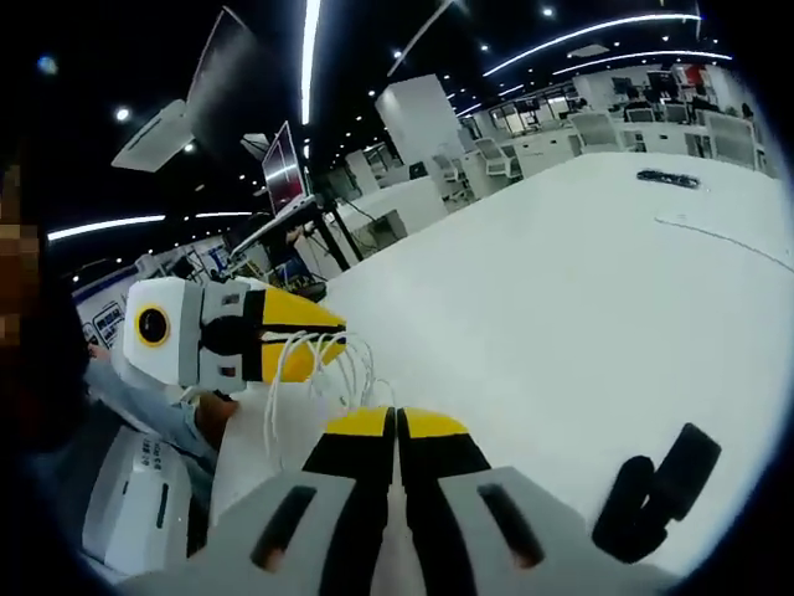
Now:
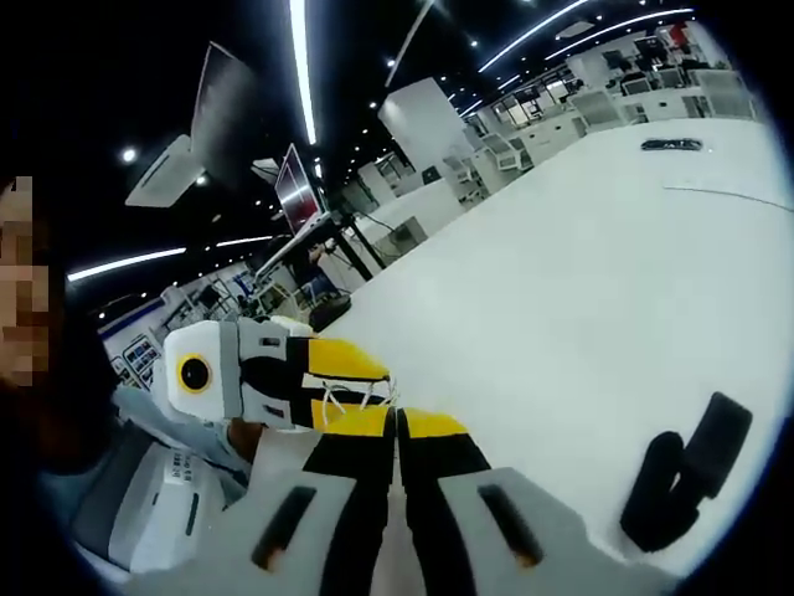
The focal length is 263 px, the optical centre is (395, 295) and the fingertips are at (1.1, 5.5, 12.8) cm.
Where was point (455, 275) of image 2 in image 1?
[437, 274]
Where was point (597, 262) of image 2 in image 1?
[580, 281]
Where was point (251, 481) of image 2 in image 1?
[218, 469]
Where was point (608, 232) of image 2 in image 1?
[594, 254]
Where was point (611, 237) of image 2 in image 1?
[596, 259]
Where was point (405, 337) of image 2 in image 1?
[381, 331]
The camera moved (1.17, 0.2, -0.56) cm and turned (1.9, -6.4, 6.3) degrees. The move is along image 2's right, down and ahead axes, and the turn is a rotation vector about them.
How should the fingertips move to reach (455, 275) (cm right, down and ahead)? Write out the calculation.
Same point in image 1: (437, 274)
Lens distortion: too large to triangulate
Estimated depth ≈ 34.8 cm
Right of the camera ≈ 8.1 cm
Down from the camera ≈ -2.7 cm
From the fingertips = (right, down, depth) - fingertips = (8.1, -2.7, 34.8) - (1.1, 5.5, 12.8) = (7.0, -8.2, 22.0) cm
Would the fingertips close on that exact spot? no
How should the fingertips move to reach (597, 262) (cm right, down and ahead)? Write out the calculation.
Same point in image 1: (580, 281)
Lens distortion: too large to triangulate
Estimated depth ≈ 18.6 cm
Right of the camera ≈ 18.4 cm
Down from the camera ≈ -3.0 cm
From the fingertips = (right, down, depth) - fingertips = (18.4, -3.0, 18.6) - (1.1, 5.5, 12.8) = (17.3, -8.5, 5.8) cm
Would the fingertips close on that exact spot? no
